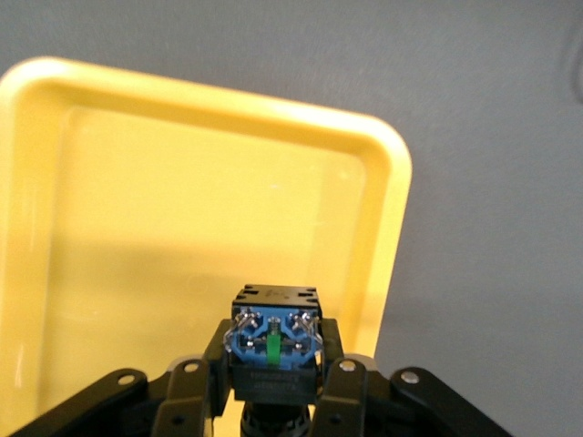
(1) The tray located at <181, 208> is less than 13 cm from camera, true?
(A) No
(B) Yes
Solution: A
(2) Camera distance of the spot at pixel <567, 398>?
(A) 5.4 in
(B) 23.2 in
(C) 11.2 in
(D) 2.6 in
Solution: C
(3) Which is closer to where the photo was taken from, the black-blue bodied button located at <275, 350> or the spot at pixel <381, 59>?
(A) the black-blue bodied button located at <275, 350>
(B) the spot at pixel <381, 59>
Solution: A
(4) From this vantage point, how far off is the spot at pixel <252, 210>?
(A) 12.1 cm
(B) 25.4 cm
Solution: B
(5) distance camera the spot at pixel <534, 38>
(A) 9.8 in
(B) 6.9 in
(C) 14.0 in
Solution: A
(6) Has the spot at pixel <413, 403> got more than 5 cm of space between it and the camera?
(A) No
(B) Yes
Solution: B
